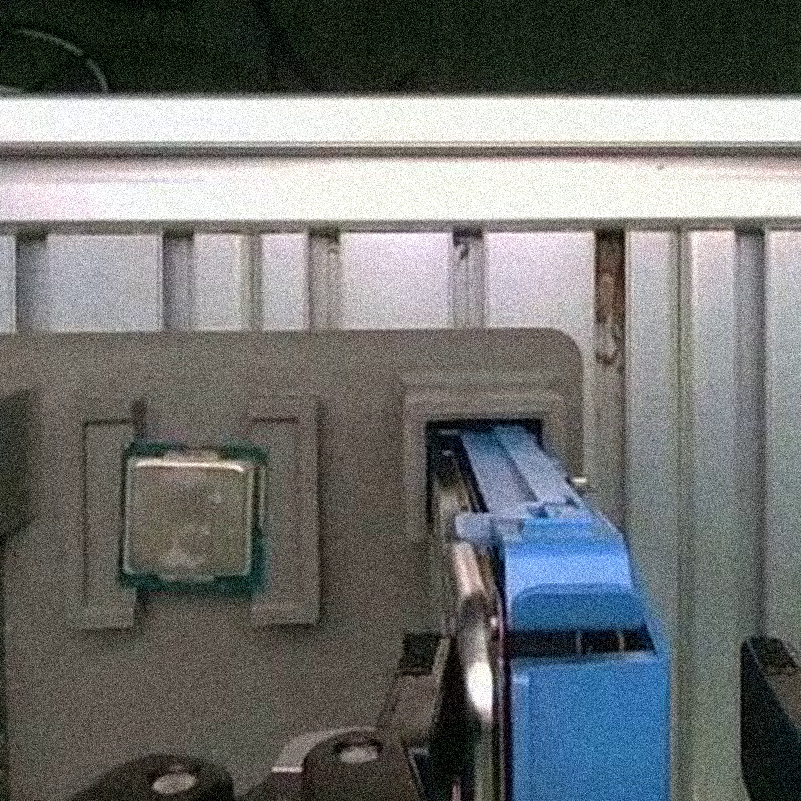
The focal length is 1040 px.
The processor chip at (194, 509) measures 4 cm across.
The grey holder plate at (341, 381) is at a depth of 28 cm.
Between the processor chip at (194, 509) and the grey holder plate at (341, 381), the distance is 5 cm.
